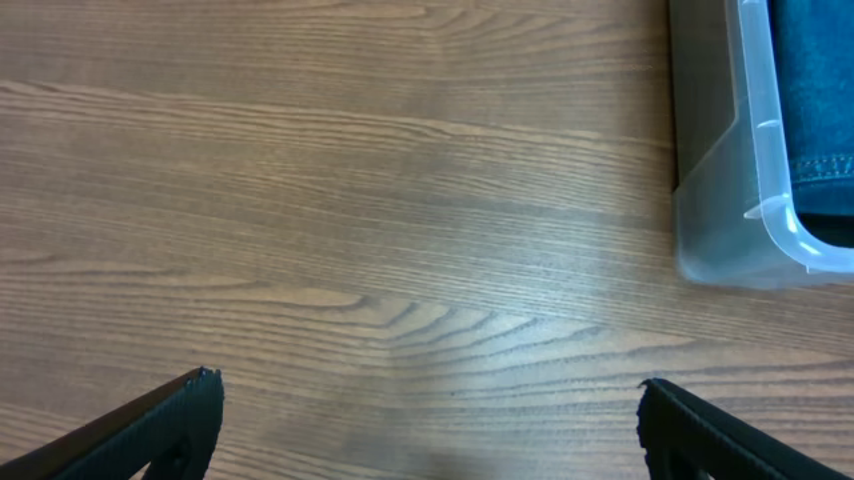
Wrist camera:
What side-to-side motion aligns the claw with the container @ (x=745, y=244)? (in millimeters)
184 right
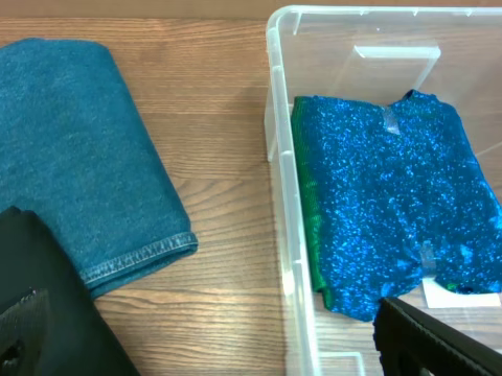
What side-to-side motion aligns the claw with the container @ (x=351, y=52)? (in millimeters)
143 right
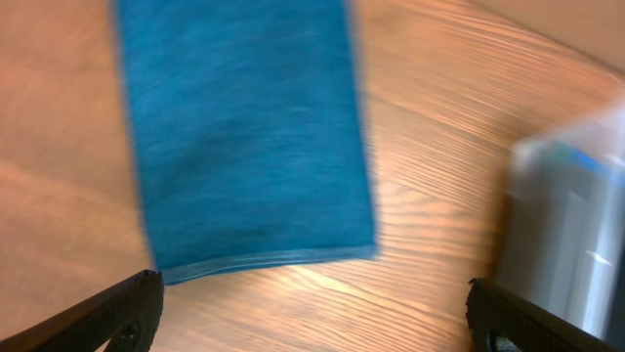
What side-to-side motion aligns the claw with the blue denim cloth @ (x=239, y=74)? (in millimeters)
69 left
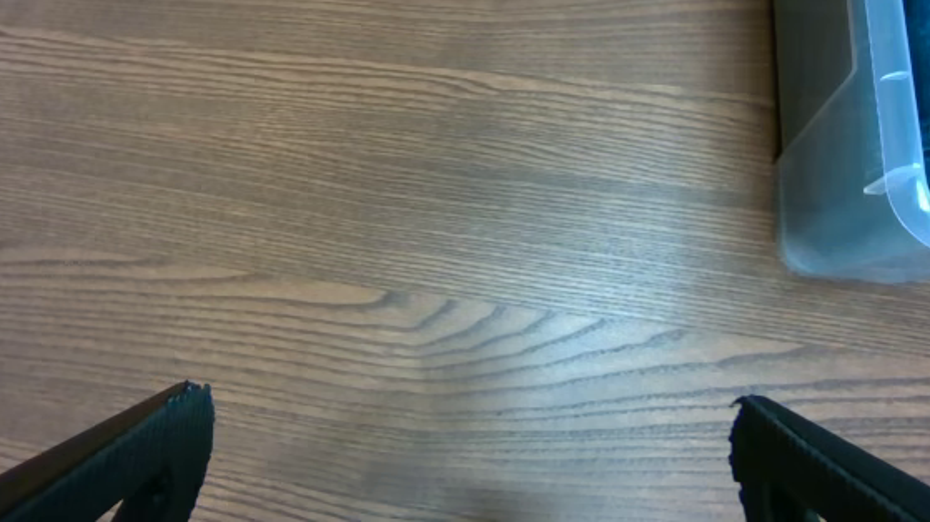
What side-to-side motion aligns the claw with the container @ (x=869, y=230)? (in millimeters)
184 right
